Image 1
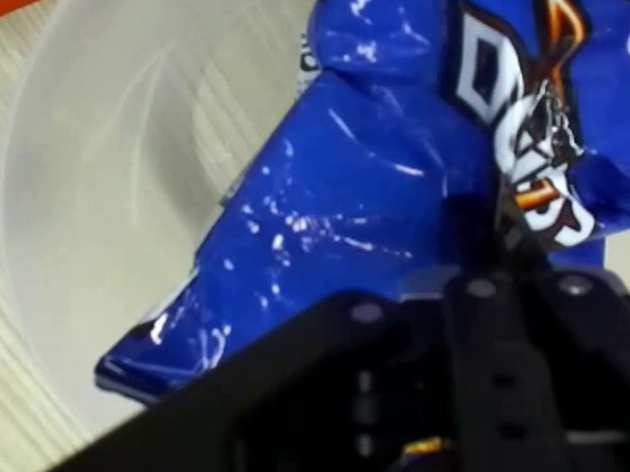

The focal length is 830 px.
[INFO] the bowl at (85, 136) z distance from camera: 24 cm
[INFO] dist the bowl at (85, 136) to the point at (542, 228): 14 cm
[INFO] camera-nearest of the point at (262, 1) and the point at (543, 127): the point at (543, 127)
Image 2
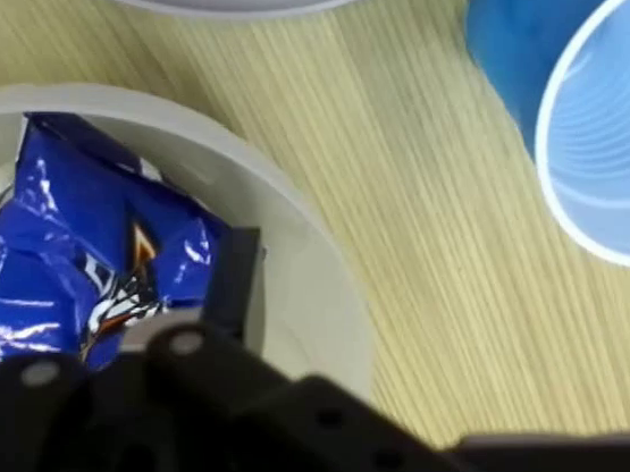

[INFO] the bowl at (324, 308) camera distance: 30 cm
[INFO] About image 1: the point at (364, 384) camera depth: 12 cm
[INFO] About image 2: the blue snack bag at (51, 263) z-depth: 27 cm
